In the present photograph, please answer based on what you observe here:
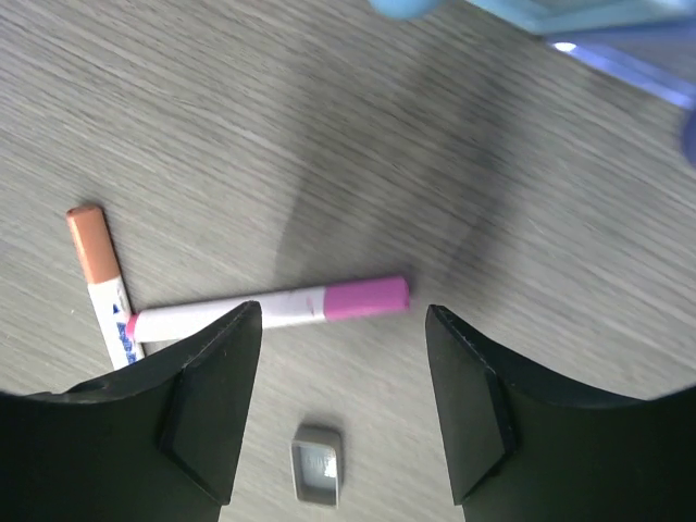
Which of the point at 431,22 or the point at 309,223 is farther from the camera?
the point at 309,223

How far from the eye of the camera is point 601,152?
12.6 cm

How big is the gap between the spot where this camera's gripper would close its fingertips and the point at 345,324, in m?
0.023

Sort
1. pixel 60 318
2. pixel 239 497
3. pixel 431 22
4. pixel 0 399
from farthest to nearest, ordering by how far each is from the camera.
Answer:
pixel 239 497 > pixel 60 318 > pixel 431 22 > pixel 0 399

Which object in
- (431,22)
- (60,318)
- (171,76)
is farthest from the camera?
(60,318)

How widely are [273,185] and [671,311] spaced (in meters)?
0.143

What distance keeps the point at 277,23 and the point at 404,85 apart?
0.042 meters

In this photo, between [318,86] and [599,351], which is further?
[599,351]

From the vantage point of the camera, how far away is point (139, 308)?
0.189m

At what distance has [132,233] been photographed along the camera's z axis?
0.563 ft

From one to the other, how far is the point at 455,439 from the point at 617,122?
3.94 inches

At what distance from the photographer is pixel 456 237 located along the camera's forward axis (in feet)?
0.479

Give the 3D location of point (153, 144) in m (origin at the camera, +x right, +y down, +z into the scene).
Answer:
(-0.071, -0.042, 0.153)

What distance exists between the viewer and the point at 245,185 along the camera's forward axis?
153 mm

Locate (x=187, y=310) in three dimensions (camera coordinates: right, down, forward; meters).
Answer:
(-0.068, 0.021, 0.177)

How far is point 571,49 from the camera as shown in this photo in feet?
0.373

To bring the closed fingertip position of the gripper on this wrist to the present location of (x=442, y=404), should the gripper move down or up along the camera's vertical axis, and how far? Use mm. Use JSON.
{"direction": "down", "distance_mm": 24}

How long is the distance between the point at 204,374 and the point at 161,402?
0.020 meters

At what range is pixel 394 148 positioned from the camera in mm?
137

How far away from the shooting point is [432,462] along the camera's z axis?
7.72 inches

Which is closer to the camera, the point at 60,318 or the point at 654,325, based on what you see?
the point at 654,325

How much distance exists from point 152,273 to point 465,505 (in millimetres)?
146

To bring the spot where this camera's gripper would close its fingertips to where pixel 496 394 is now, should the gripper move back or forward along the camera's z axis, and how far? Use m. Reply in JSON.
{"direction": "back", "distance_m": 0.070}

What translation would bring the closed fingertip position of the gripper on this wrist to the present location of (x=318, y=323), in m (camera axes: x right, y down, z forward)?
(-0.010, 0.008, 0.024)

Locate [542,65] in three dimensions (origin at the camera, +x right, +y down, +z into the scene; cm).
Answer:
(5.4, -5.5, 11.9)

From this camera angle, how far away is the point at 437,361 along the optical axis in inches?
5.15

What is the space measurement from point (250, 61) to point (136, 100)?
4.5 centimetres
